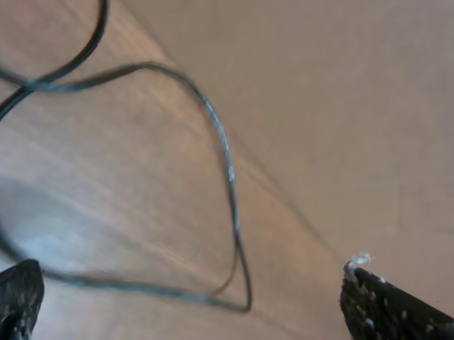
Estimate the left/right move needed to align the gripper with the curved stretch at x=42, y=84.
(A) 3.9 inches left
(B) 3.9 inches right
A
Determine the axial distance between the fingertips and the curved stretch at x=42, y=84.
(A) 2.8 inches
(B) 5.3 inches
B
